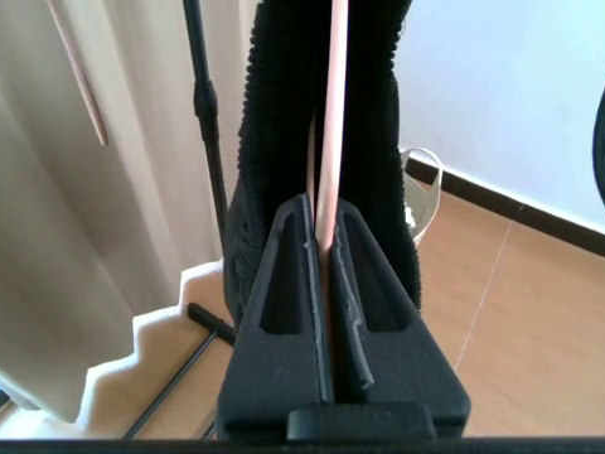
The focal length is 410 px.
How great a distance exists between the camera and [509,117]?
1411 mm

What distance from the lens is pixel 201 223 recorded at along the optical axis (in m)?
1.074

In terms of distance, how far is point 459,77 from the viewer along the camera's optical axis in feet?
4.701

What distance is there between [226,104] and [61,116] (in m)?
0.378

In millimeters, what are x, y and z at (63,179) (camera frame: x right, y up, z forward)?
(-420, 83, 693)

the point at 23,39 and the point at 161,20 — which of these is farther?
the point at 161,20

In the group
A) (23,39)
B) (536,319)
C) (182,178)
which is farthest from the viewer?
(536,319)

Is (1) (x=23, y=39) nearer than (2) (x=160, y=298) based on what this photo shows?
Yes

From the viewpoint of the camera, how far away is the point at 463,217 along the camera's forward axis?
159.3 centimetres

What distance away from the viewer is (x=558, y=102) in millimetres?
1288

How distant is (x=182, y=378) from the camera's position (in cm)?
109.7

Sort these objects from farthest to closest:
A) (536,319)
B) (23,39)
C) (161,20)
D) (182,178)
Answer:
(536,319) > (182,178) > (161,20) > (23,39)

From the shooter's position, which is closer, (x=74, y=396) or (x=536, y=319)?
(x=74, y=396)

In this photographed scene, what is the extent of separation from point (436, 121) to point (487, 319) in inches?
30.04

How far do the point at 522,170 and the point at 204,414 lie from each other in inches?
52.51

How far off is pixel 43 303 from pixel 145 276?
0.817 ft

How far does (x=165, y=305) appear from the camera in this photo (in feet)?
3.730

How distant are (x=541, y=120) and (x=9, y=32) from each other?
143.5cm

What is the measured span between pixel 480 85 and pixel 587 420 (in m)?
1.051

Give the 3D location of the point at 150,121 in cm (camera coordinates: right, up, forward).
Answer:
(-30.0, 20.7, 78.6)

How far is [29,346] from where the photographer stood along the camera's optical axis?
80.8 cm

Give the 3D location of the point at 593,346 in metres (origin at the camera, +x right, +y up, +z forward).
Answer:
(0.866, -0.356, 1.243)

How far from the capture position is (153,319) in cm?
120.4
